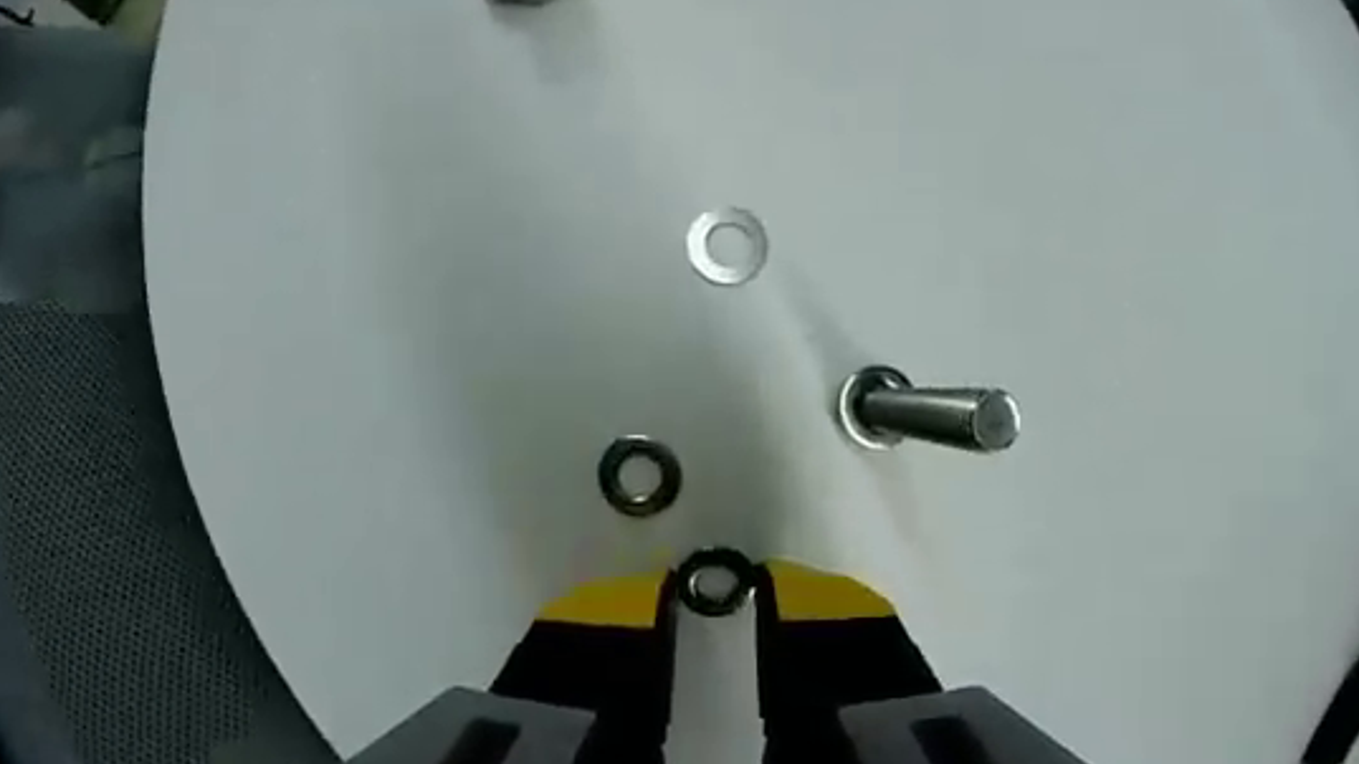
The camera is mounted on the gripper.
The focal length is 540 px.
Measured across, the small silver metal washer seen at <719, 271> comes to 2.0cm.
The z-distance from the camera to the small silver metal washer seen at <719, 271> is 13.0cm.
